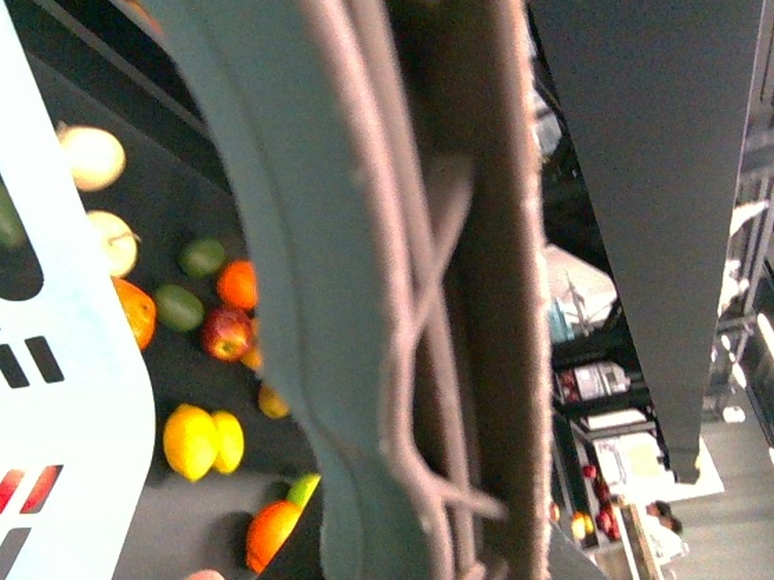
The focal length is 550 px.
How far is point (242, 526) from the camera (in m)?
0.729
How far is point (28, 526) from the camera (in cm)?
21.8
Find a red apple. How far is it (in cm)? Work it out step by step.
Position in the image: (227, 332)
Edge pixels: (227, 307), (227, 361)
Size in the image = 361 - 307 = 54 px
Physical size ≈ 7.3 cm
Distance from the camera = focal length × physical size / size in the image = 550 × 7.3 / 54 = 74.4 cm
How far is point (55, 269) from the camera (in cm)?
21.1
